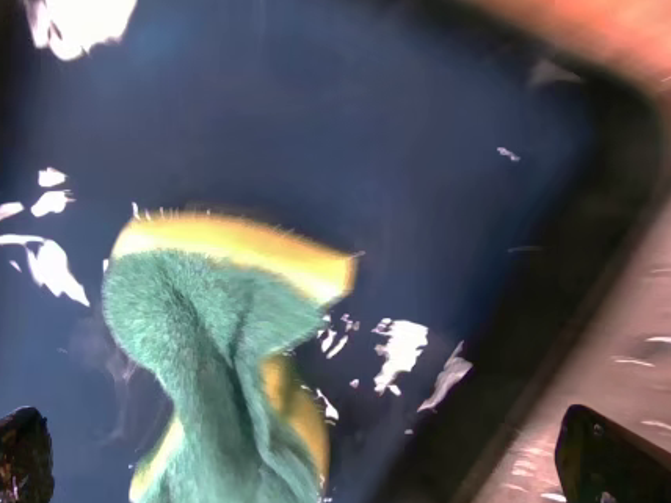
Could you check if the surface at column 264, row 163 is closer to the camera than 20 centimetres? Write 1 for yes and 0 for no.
1
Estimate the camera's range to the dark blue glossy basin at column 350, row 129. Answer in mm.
154 millimetres
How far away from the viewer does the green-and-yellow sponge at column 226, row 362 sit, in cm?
16.1 centimetres
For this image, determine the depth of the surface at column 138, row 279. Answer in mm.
151 millimetres
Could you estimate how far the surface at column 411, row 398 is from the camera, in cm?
19.4 centimetres
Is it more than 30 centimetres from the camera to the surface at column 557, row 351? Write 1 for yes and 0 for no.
0
